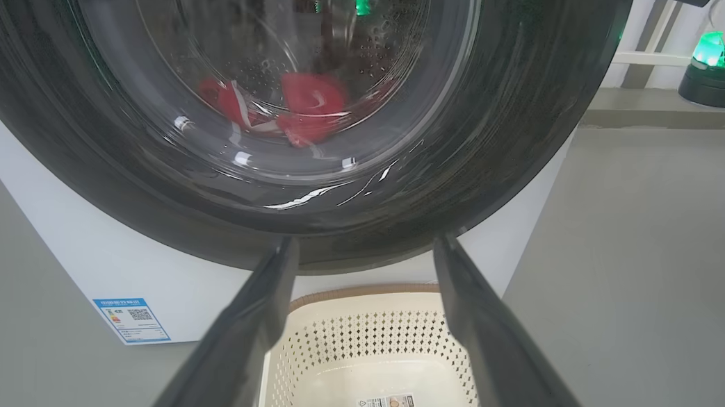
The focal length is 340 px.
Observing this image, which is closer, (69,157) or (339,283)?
(69,157)

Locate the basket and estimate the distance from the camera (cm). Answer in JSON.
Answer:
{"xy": [365, 321], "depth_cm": 50.1}

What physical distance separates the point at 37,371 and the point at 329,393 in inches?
18.69

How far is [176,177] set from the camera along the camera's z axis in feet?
1.07

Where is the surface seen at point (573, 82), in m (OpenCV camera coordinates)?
(0.172, -0.099, 0.272)

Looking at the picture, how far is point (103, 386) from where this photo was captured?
499mm

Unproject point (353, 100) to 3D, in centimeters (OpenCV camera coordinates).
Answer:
(-1.0, -12.2, 40.7)

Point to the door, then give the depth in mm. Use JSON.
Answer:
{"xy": [532, 121], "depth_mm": 295}

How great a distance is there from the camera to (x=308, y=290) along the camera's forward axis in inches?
18.39

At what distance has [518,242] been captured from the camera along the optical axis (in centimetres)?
46.6

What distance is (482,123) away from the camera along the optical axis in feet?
1.00

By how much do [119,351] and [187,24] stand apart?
1.721 feet

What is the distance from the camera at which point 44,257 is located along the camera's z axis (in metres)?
0.71

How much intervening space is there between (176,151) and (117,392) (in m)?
0.42

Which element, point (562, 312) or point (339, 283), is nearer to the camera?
point (339, 283)

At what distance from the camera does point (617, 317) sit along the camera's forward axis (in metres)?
0.61

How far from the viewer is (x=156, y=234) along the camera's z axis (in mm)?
346

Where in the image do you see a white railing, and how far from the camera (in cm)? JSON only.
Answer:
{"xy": [657, 59], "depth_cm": 132.8}

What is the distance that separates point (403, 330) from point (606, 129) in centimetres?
126.2

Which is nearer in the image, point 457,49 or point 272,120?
point 457,49
